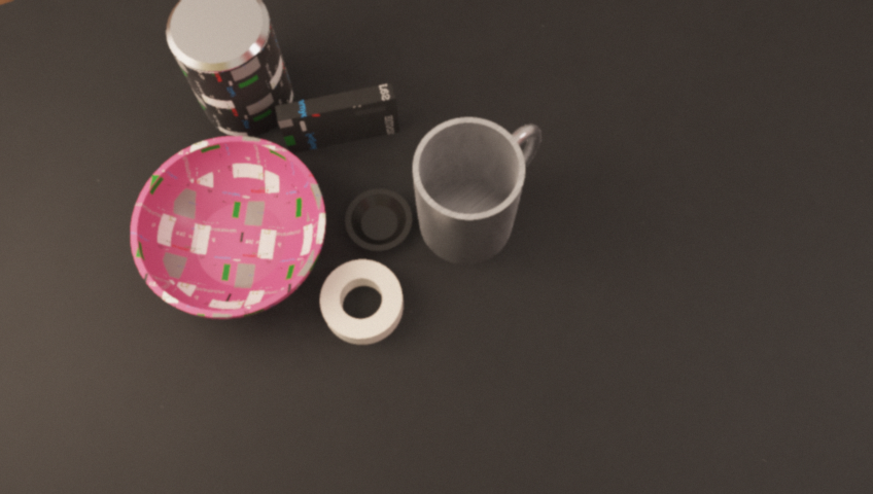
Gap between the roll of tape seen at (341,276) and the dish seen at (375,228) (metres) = 0.011
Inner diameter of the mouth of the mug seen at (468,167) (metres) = 0.069
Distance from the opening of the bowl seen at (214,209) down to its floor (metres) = 0.043
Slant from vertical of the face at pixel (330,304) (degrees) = 90
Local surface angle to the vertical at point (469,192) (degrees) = 90
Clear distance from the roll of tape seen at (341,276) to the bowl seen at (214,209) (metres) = 0.016
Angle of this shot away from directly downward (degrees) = 20
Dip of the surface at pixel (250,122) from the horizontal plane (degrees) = 90
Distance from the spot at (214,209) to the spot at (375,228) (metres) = 0.128
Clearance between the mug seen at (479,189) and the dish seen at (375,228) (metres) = 0.005
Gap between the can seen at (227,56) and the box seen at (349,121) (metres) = 0.013
